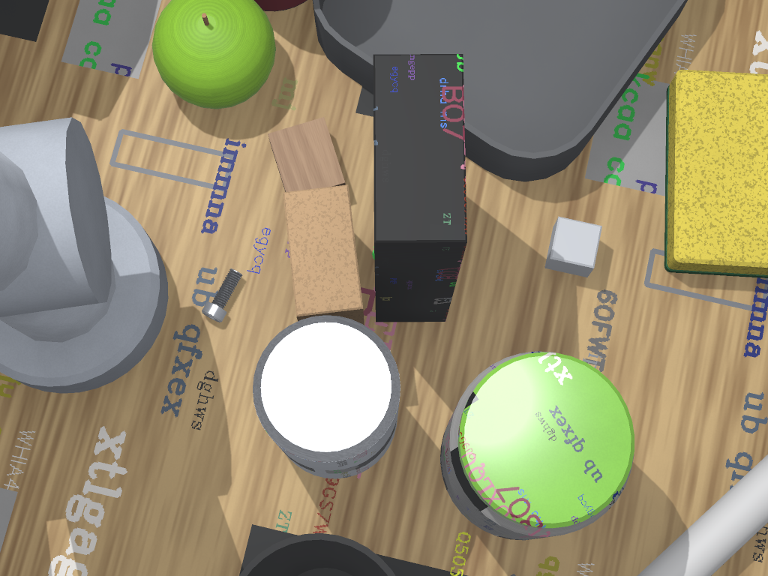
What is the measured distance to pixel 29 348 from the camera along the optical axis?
64.8 centimetres

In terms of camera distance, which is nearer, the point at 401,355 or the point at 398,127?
the point at 398,127

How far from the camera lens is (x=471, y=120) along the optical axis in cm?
70.9

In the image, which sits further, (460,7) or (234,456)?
(460,7)

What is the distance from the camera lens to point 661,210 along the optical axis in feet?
2.300

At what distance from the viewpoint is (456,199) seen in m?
0.518

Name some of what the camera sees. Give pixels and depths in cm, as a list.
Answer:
- block (306, 157): 68.6 cm
- cube (573, 247): 67.2 cm

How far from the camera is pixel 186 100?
0.685m

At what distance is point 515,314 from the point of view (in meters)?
0.688

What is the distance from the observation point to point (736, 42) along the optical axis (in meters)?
0.723

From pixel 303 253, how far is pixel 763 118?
0.883 ft

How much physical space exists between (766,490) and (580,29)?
0.277 metres

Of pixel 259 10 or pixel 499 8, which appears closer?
pixel 259 10

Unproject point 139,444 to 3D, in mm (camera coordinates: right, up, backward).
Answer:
(-131, -84, -673)

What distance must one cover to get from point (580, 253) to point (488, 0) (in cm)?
16.3

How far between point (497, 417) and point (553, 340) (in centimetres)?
13.8

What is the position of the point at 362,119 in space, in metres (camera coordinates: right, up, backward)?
(-0.012, 0.096, -0.712)

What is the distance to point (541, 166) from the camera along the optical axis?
0.681 meters
